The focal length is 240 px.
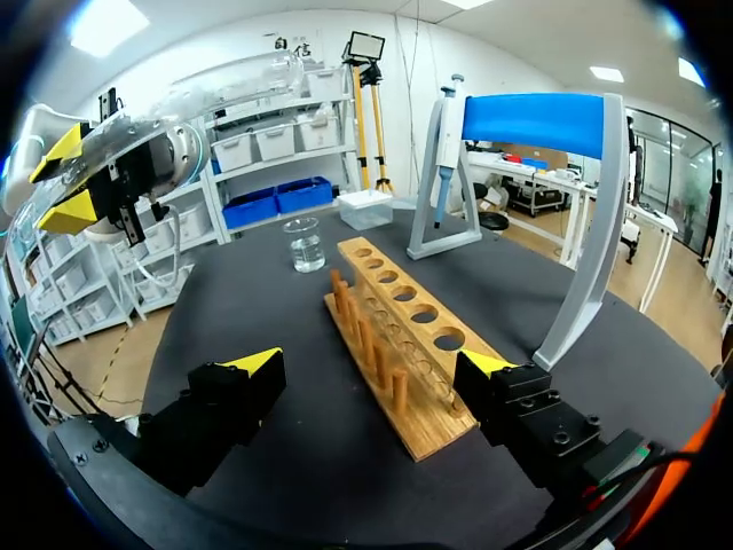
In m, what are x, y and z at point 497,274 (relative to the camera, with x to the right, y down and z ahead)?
(0.200, 0.011, 0.346)

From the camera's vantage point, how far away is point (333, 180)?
225.8cm

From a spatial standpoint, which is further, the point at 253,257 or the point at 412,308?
the point at 253,257

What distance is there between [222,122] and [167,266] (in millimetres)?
1335

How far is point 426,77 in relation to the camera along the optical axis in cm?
208.4

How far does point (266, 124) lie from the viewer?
1671 mm

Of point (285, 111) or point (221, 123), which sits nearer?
point (221, 123)

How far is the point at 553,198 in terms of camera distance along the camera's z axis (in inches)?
104.99

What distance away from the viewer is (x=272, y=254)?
51.1cm

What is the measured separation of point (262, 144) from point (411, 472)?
1781 millimetres

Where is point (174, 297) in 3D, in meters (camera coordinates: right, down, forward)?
(-1.724, 0.260, 1.588)

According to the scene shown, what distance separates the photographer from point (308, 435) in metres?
0.17

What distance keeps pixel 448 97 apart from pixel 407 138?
94.48 inches

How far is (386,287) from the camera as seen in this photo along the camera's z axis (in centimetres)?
20.7

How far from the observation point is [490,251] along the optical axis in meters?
0.41

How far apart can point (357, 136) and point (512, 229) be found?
1922 mm

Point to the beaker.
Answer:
[304,243]

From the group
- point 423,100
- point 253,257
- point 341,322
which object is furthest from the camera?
point 423,100
